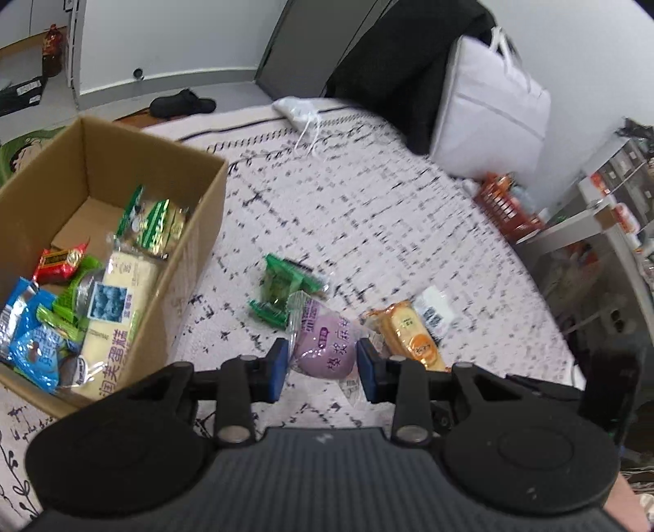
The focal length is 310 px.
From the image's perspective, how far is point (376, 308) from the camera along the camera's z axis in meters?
0.310

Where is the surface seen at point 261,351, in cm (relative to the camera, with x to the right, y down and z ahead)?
(-5.1, 6.5, 24.2)

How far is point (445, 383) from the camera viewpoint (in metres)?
0.091

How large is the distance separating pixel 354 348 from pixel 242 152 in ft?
0.990

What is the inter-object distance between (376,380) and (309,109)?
16.25 inches

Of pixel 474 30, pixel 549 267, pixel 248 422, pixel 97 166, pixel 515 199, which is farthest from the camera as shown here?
pixel 549 267

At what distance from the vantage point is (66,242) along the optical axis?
7.90 inches

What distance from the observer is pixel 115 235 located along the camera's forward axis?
0.685 ft

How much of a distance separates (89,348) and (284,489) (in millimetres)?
179

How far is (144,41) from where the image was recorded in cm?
77.2

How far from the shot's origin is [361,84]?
481 mm

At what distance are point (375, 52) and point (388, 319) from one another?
1.596 ft

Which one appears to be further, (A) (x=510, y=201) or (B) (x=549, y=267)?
(B) (x=549, y=267)

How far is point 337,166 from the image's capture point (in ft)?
1.333

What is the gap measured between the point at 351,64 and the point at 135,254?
0.512 metres

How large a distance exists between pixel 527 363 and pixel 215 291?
430 millimetres

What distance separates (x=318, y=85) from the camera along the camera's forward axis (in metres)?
1.153

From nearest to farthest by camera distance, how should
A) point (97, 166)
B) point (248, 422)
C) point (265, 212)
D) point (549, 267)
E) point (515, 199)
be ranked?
1. point (248, 422)
2. point (97, 166)
3. point (265, 212)
4. point (515, 199)
5. point (549, 267)

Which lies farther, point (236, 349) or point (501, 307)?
point (501, 307)

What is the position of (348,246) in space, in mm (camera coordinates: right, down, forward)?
(29, -29, 340)

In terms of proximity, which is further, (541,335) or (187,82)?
(187,82)

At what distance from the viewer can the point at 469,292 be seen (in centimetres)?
38.8

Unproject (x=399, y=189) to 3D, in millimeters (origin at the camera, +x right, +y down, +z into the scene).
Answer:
(114, -123, 432)
